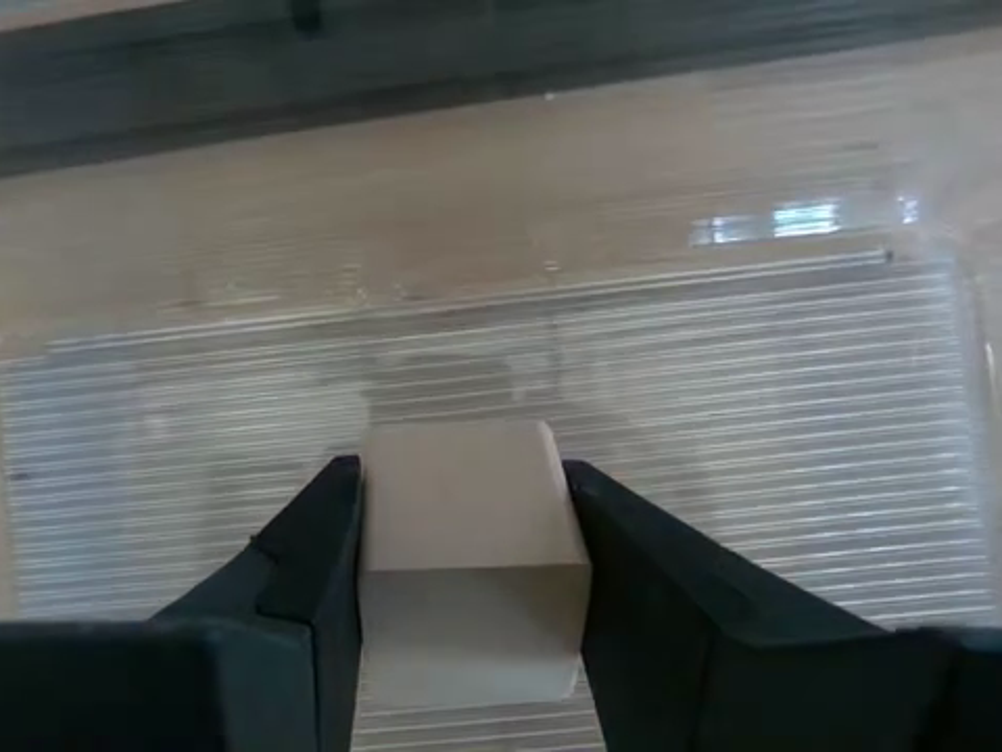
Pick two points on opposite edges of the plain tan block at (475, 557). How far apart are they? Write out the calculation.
True span ~ 4.2 cm
Edges: (475, 422), (475, 704)
Span in the image = 704 - 422 = 282 px
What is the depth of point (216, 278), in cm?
13.8
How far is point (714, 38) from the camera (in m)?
0.138
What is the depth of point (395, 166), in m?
0.140
